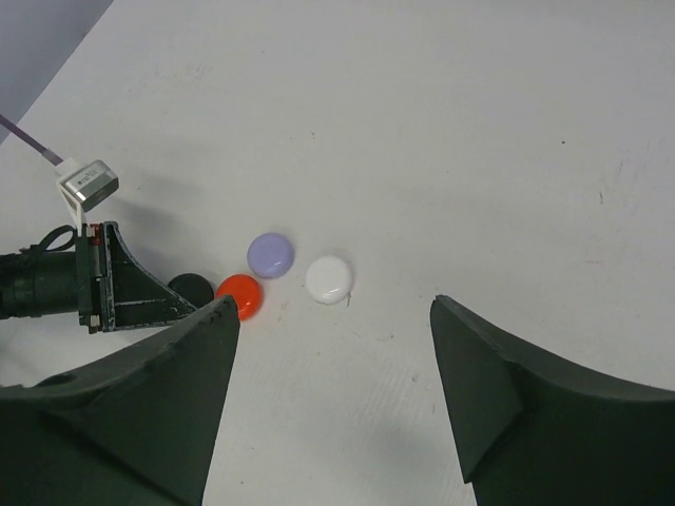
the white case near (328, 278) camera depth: 403 mm
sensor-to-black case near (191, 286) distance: 426 mm
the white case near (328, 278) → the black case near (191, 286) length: 145 mm
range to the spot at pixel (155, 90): 597 mm
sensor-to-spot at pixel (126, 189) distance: 532 mm
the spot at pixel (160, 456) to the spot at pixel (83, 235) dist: 334 mm
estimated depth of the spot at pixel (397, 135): 475 mm
